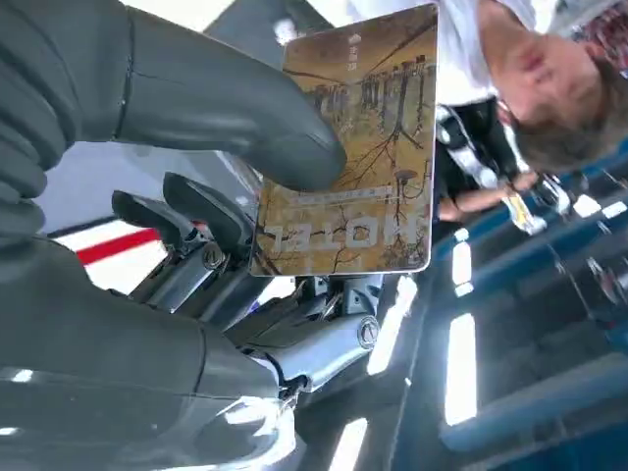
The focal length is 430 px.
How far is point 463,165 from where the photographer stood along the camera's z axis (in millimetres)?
1722

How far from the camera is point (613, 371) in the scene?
2.032 m

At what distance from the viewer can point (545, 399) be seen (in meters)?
2.221

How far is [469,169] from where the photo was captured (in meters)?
1.724

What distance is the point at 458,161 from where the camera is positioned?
1.721 metres
